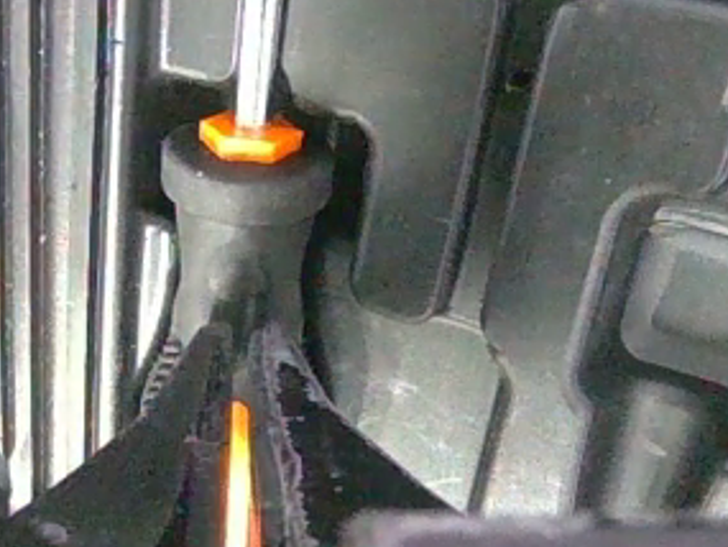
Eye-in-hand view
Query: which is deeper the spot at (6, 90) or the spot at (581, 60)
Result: As for the spot at (6, 90) and the spot at (581, 60), the farther away is the spot at (6, 90).
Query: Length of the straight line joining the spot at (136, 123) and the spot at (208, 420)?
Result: The vector from the spot at (136, 123) to the spot at (208, 420) has a length of 2.1 inches.
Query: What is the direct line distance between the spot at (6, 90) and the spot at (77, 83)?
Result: The vector from the spot at (6, 90) to the spot at (77, 83) has a length of 0.6 inches.
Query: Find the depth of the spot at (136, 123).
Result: The picture puts the spot at (136, 123) at a depth of 5.6 inches.
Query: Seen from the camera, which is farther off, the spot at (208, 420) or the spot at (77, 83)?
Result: From the camera's viewpoint, the farther of the spot at (208, 420) and the spot at (77, 83) is the spot at (77, 83).
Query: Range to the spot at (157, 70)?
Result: The estimated depth of the spot at (157, 70) from the camera is 5.5 inches.
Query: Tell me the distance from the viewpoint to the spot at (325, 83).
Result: The distance between the camera and the spot at (325, 83) comes out to 5.2 inches.
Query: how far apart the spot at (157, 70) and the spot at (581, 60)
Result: In the real scene, the spot at (157, 70) and the spot at (581, 60) are separated by 2.3 inches, point to point.
